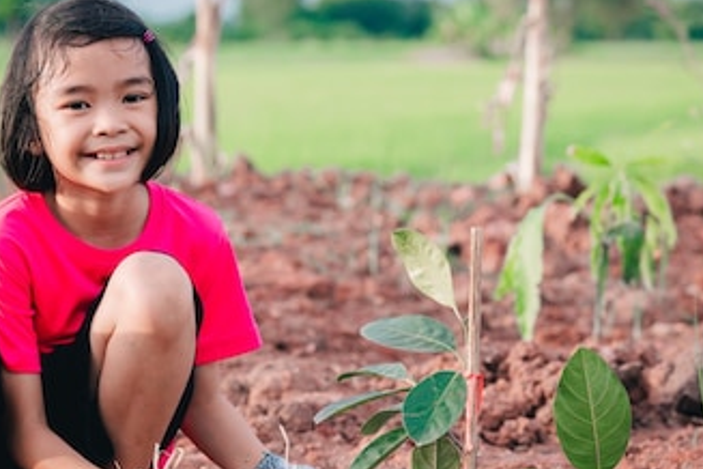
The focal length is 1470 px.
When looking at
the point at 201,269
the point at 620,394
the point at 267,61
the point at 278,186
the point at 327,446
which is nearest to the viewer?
the point at 620,394

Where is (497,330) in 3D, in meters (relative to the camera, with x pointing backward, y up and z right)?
(-4.18, -0.27, 0.42)

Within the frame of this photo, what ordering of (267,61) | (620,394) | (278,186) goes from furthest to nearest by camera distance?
(267,61), (278,186), (620,394)

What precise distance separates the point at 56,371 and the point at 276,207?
3.56 meters

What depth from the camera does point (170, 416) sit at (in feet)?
7.85

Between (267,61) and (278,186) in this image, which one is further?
(267,61)

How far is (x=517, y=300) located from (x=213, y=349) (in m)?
1.03

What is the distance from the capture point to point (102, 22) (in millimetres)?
2277

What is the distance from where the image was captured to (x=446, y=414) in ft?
6.38

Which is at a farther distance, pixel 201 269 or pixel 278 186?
pixel 278 186

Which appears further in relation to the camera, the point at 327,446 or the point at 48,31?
the point at 327,446

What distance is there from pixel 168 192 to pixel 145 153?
21 centimetres

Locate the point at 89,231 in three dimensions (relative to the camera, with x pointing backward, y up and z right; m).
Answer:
(-2.40, 0.01, -0.43)

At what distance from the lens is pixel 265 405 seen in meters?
3.29

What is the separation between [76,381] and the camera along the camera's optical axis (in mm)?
2409

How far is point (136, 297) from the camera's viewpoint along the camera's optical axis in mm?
2255

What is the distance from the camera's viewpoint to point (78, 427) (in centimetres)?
243

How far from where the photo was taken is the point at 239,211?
5830mm

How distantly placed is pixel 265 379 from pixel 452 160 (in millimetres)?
4469

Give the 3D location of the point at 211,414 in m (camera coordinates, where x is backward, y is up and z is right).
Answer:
(-2.54, -0.31, -0.24)

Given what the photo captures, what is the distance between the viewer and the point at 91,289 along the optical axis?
2381 millimetres

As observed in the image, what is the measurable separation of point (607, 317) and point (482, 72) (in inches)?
438

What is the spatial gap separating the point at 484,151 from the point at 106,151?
6.08 metres
